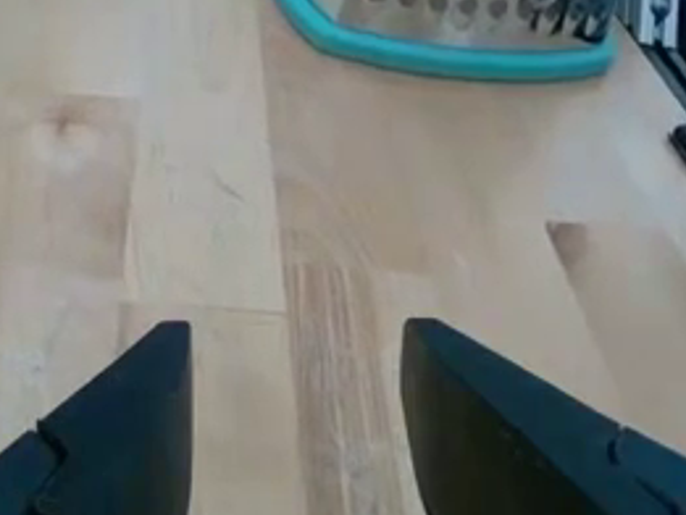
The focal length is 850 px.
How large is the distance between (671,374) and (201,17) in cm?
22.1

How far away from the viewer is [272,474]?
0.676 feet

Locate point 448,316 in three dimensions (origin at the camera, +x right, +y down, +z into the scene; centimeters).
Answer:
(3.0, 1.7, 26.0)

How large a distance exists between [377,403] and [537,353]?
5.5cm

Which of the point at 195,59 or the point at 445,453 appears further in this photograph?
the point at 195,59

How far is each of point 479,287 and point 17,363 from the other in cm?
14.0

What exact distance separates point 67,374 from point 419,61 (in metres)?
0.204

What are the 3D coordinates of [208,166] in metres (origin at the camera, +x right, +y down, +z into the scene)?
(-0.046, -0.031, 0.282)

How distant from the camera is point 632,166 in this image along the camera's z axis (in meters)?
0.343

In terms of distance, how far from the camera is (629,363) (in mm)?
264

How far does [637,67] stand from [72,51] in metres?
0.253

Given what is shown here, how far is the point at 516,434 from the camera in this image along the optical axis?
79 millimetres

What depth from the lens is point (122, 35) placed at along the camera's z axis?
326 mm

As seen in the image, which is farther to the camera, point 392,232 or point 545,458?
point 392,232

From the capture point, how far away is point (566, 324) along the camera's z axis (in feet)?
0.884

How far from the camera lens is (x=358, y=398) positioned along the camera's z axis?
9.02 inches

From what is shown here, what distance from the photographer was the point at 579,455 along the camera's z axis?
0.074m

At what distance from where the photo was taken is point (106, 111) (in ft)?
0.952

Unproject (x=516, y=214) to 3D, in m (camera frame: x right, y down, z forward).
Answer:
(0.058, -0.015, 0.303)

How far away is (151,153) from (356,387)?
0.354ft

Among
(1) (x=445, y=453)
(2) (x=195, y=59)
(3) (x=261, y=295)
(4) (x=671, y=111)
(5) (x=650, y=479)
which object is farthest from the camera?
(4) (x=671, y=111)

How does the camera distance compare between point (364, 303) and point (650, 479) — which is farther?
point (364, 303)

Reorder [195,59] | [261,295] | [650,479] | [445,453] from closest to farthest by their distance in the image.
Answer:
1. [650,479]
2. [445,453]
3. [261,295]
4. [195,59]
